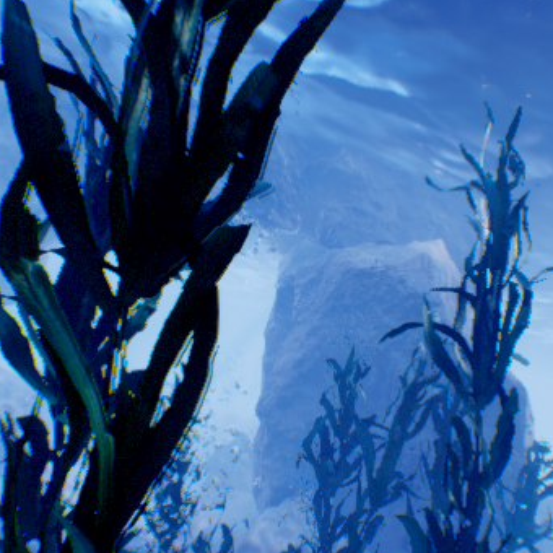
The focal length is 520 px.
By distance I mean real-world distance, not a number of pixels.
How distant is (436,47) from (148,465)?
10.1 metres

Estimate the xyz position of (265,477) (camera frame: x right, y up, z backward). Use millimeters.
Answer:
(-209, -5115, -13265)

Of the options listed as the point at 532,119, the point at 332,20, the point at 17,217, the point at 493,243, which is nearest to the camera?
the point at 17,217

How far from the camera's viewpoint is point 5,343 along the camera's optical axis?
2.85m

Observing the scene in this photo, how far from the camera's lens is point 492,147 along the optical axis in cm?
1257

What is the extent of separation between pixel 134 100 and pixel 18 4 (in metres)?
0.44

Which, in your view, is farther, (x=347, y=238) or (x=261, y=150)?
(x=347, y=238)

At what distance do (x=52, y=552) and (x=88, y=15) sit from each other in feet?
40.4

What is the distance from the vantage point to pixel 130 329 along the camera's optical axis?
3255 mm

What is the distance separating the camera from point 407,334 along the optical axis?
11660 mm

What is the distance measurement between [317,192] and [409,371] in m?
6.50

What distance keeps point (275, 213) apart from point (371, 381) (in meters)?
5.42

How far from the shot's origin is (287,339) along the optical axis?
569 inches

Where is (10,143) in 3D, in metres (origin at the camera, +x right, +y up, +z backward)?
(-8.18, 4.12, -16.84)

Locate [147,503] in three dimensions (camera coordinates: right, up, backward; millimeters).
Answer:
(-5392, -9663, -22528)

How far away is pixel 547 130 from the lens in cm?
1121

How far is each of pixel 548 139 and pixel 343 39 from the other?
5243 mm

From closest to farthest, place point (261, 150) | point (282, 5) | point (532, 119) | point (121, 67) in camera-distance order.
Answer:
point (261, 150) < point (282, 5) < point (532, 119) < point (121, 67)

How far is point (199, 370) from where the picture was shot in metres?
1.64

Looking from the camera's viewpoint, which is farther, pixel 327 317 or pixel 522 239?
pixel 522 239

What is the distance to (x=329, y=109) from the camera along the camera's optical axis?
13.2 m

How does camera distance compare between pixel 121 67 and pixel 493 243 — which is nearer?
pixel 493 243

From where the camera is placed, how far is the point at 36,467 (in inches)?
111
